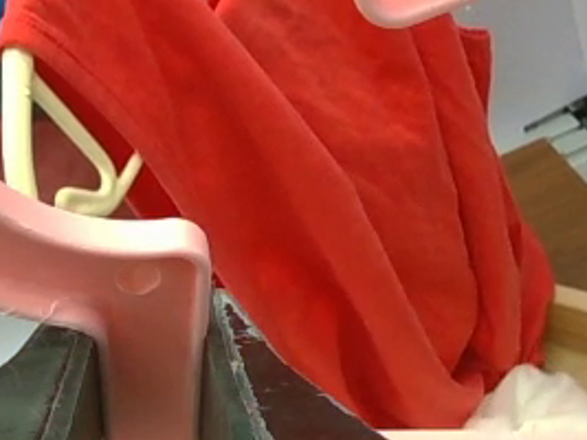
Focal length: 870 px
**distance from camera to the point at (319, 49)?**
It's about 41.2cm away.

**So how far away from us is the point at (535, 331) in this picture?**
The camera is 58.2cm from the point at (535, 331).

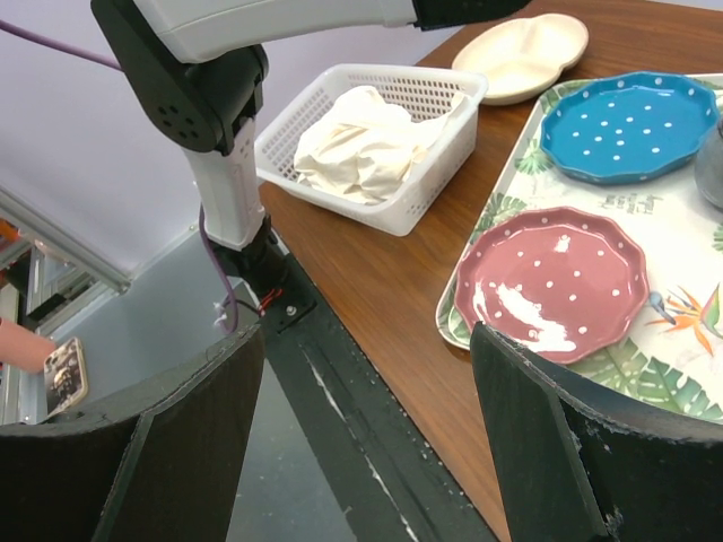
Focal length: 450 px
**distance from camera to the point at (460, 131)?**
It's about 58.9cm away.

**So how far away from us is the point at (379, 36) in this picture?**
The camera is 85.3cm from the point at (379, 36).

